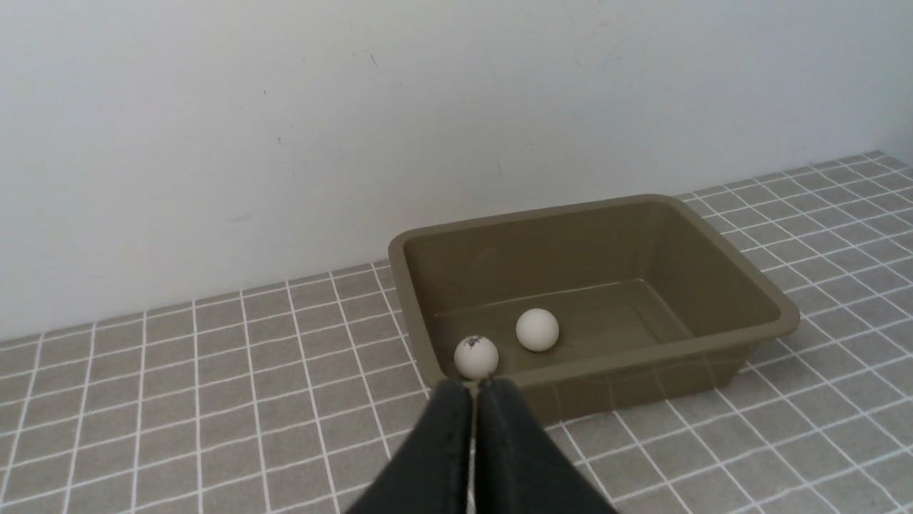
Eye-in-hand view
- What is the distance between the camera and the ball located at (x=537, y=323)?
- Approx. 60.5 centimetres.
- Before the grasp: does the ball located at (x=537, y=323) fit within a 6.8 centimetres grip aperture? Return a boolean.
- True
